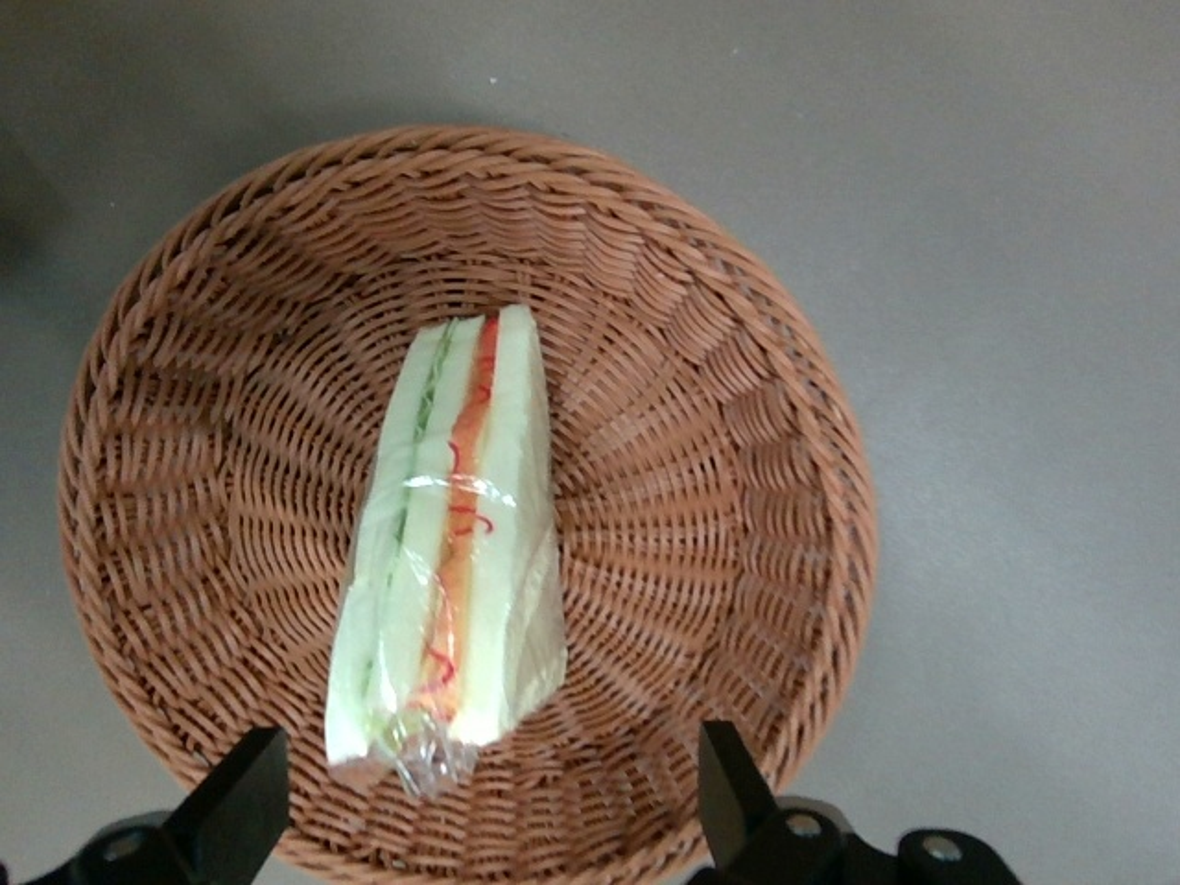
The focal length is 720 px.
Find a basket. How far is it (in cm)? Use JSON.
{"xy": [755, 463], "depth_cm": 27.0}
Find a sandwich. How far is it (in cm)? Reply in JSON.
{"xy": [452, 554], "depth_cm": 20.1}
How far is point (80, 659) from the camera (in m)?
0.333
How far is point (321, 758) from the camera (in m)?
0.301
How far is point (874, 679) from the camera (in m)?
0.309
